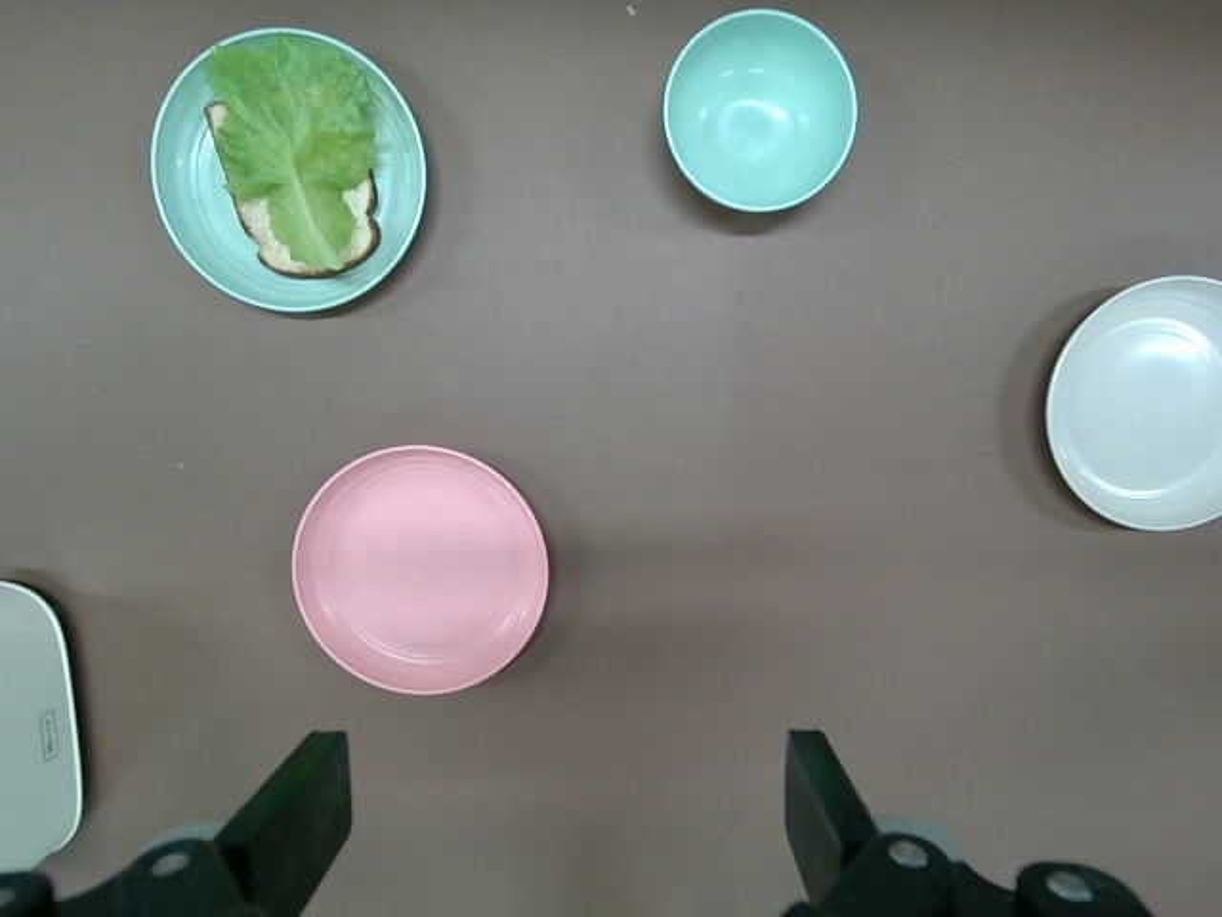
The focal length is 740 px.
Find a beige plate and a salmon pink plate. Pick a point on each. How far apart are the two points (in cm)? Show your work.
Beige plate: pixel (1148, 400), depth ≈ 58.3 cm
Salmon pink plate: pixel (421, 568), depth ≈ 59.6 cm
Difference across the image ≈ 59.6 cm
Depth difference = 59.6 - 58.3 = 1.3 cm
Straight-line distance = √(difference across the image² + depth difference²) = √(59.6² + 1.3²) = 59.6 cm
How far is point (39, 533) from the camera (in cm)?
59.0
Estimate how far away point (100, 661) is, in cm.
60.4
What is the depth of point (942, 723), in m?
0.62
